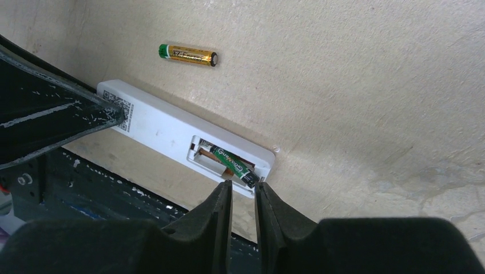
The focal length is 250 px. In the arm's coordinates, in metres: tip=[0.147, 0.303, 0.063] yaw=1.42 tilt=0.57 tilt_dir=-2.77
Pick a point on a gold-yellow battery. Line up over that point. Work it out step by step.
Gold-yellow battery: at (193, 55)
Going straight down, the gripper lands at: (257, 164)
Gap right in the picture ~ -0.050 m
Gap up in the picture ~ 0.073 m
Picture right, in the arm's axes = (cos(yaw), sin(yaw)) = (cos(1.42), sin(1.42)) = (0.150, 0.989)
Picture up, in the arm's axes = (-sin(yaw), cos(yaw)) = (-0.989, 0.150)
Move = gap right * picture right + gap up * picture up = -0.050 * (0.150, 0.989) + 0.073 * (-0.989, 0.150) = (-0.080, -0.038) m
Goal = tip + move = (0.147, 0.303) + (-0.080, -0.038) = (0.067, 0.265) m
Length of the move = sqrt((-0.080)**2 + (-0.038)**2) = 0.089 m
Lined up to begin with (within 0.02 m)? 0.089 >= 0.02, so no
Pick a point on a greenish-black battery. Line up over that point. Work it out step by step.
Greenish-black battery: at (226, 157)
Going straight down, the gripper lands at: (257, 164)
Gap right in the picture ~ -0.023 m
Gap up in the picture ~ 0.003 m
Picture right, in the arm's axes = (cos(yaw), sin(yaw)) = (cos(1.42), sin(1.42)) = (0.150, 0.989)
Picture up, in the arm's axes = (-sin(yaw), cos(yaw)) = (-0.989, 0.150)
Move = gap right * picture right + gap up * picture up = -0.023 * (0.150, 0.989) + 0.003 * (-0.989, 0.150) = (-0.006, -0.022) m
Goal = tip + move = (0.147, 0.303) + (-0.006, -0.022) = (0.141, 0.281) m
Length of the move = sqrt((-0.006)**2 + (-0.022)**2) = 0.023 m
Lined up to begin with (within 0.02 m)? 0.023 >= 0.02, so no
